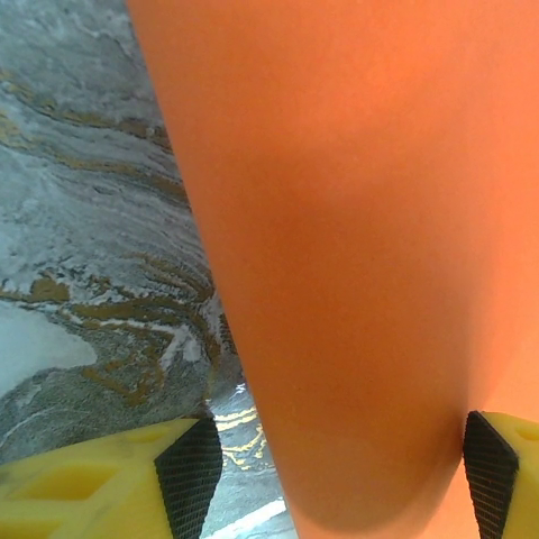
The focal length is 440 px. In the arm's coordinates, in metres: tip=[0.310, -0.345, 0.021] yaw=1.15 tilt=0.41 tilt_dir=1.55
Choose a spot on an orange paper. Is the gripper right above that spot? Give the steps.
Orange paper: at (371, 225)
Where the gripper would land: (332, 428)
Error right in the image ≈ 0.008 m
Error up in the image ≈ 0.044 m
Image right, in the arm's axes = (cos(yaw), sin(yaw)) = (cos(1.15), sin(1.15)) = (0.408, 0.913)
Image up, in the arm's axes = (-sin(yaw), cos(yaw)) = (-0.913, 0.408)
Move = error right × image right + error up × image up = 0.008 × (0.408, 0.913) + 0.044 × (-0.913, 0.408) = (-0.037, 0.025) m
Target = tip + move = (0.310, -0.345) + (-0.037, 0.025) = (0.273, -0.320) m
Length of the move = √((-0.037)² + 0.025²) = 0.045 m
Lined up (within 0.02 m)? 0.045 ≥ 0.02, so no
